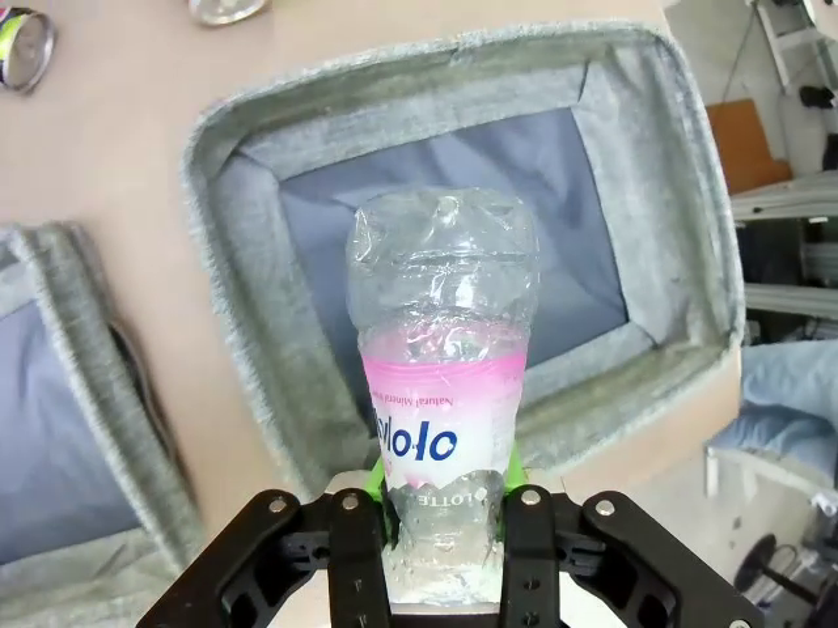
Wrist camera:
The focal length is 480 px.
Could you tell me whether the pink label @ [443, 415] would fit into a gap 2 cm wide? Return a boolean. false
Work out how far the bottle @ [443, 262] is from the pink label @ [443, 415]. Use centimetres. Tell me briefly. Close to 3.3 cm.
In this picture, how far from the camera is the pink label @ [443, 415] in centimetres? Tell me briefly. Around 10.2 cm.
